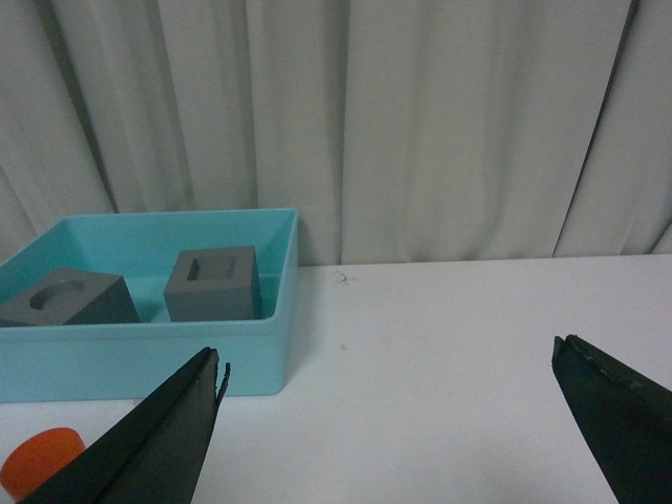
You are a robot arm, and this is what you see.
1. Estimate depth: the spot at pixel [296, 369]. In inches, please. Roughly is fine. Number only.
18
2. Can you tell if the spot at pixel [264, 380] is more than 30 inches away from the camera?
No.
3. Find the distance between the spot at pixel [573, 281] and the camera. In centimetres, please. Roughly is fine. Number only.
57
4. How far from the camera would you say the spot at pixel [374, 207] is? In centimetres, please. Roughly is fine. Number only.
57
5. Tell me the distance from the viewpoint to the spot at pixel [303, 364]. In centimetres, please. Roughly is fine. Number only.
45
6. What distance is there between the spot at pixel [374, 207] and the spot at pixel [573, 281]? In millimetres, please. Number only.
292
